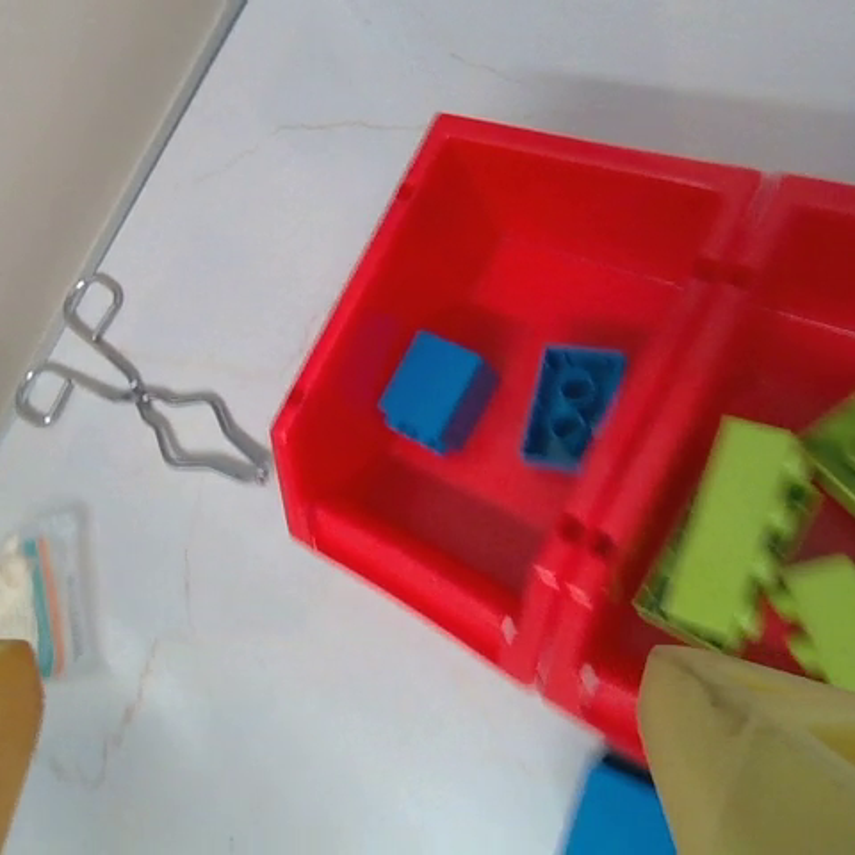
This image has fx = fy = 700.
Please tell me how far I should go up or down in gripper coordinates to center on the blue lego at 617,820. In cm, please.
14.5 centimetres down.
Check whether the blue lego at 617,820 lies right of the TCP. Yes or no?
Yes.
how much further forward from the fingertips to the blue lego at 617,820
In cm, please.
7.7 centimetres.
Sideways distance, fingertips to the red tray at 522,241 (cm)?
8.5 centimetres to the right.
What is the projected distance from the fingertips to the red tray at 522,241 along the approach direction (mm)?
261 millimetres.
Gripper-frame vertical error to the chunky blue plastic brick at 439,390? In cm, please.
4.5 centimetres down.
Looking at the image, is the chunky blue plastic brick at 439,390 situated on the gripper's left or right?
Right.
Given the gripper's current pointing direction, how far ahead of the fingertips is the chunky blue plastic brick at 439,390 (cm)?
19.8 centimetres.
